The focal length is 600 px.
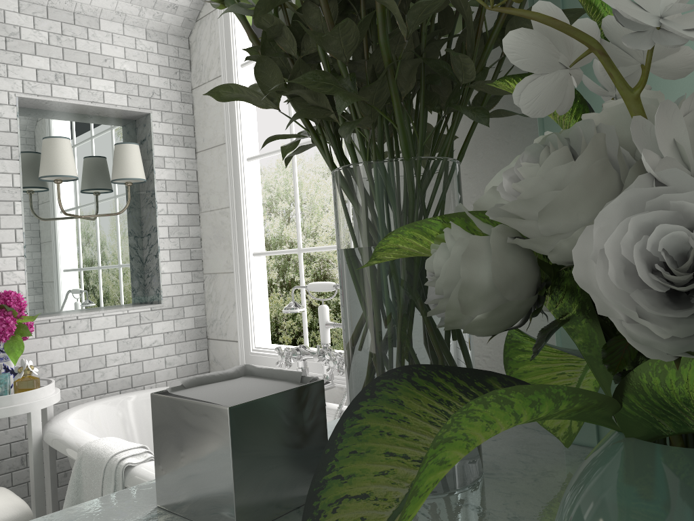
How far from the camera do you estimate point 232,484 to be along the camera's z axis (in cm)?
48

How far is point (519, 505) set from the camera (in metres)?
0.51

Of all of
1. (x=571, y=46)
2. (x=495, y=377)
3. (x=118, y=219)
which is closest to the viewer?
(x=571, y=46)

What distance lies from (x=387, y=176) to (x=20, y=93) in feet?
9.81

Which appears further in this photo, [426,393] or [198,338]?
[198,338]

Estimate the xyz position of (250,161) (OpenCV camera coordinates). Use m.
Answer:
(-0.53, -0.40, 3.28)

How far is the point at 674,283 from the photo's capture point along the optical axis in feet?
1.01

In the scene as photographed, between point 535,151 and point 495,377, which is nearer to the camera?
point 535,151

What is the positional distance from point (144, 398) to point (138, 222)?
3.50ft

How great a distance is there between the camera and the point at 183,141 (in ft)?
11.7

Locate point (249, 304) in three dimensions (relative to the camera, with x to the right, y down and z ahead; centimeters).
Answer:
(-53, 38, 325)

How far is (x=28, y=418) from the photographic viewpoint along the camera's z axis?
7.88 ft

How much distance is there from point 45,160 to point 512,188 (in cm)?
305

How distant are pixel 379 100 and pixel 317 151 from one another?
10.0 m

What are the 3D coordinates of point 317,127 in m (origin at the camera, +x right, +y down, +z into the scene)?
(-0.03, -0.11, 0.60)

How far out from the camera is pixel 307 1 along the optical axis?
0.52 meters

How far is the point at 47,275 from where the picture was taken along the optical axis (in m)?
3.15

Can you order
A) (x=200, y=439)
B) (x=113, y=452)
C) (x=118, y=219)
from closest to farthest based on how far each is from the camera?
1. (x=200, y=439)
2. (x=113, y=452)
3. (x=118, y=219)

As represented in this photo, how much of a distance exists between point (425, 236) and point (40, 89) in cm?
314

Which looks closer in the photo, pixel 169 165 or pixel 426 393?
pixel 426 393

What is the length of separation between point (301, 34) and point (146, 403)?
2.74 m

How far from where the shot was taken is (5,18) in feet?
9.61

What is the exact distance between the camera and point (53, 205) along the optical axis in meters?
3.20
